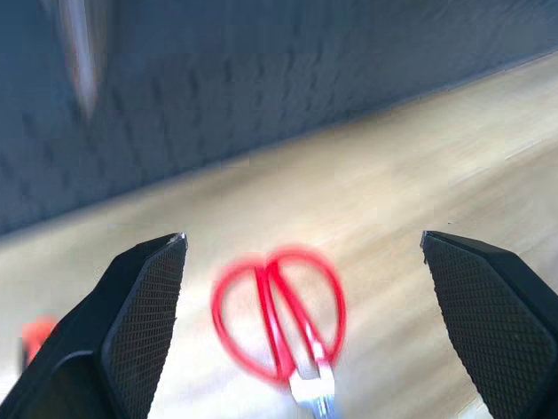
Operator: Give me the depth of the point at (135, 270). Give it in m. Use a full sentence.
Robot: The z-distance from the camera to the point at (135, 270) is 0.075 m.
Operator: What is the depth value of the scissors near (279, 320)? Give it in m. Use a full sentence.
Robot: The scissors near (279, 320) is at a depth of 0.227 m.
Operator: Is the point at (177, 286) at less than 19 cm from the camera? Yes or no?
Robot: yes
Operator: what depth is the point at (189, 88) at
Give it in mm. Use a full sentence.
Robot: In camera coordinates, the point at (189, 88) has a depth of 221 mm.
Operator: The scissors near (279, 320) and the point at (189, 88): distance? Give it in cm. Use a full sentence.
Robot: The direct distance between the scissors near (279, 320) and the point at (189, 88) works out to 15.9 cm.
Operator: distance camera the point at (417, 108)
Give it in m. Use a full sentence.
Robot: From the lens, the point at (417, 108) is about 0.350 m away.
